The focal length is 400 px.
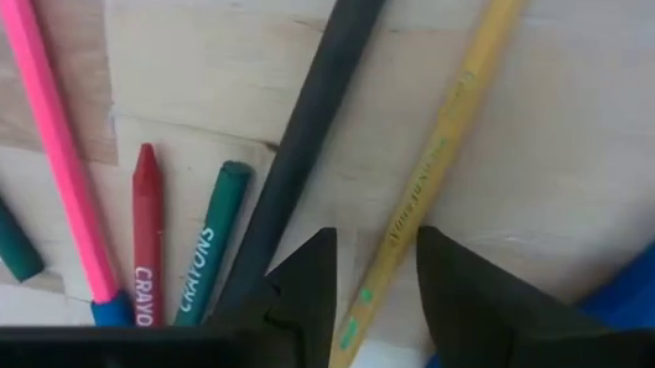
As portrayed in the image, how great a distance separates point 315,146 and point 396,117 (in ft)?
0.07

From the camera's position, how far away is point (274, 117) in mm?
105

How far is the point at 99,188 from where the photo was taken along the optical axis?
12.5 cm

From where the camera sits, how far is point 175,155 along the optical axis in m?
0.12

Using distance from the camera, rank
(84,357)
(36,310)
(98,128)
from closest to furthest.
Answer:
(84,357)
(98,128)
(36,310)

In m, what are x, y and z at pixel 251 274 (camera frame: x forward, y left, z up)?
(0.117, 0.022, -0.026)

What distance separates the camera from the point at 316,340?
0.07 m

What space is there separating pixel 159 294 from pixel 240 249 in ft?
0.12

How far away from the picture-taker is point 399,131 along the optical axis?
10.0 centimetres

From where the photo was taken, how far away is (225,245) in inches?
4.62

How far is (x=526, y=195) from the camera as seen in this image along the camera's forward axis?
0.323ft

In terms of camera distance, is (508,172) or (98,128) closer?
(508,172)

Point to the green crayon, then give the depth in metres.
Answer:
[206,270], 0.119 metres

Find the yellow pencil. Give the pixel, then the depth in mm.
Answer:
(438, 165), 99 mm

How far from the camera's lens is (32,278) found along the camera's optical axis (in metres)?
0.14

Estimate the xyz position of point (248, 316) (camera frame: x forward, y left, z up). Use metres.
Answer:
(0.062, 0.012, -0.020)

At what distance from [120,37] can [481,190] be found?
0.10 m

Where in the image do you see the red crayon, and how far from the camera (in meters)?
(147,247), 0.123 meters

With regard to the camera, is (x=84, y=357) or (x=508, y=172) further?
(x=508, y=172)

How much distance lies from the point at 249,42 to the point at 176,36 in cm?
2.0
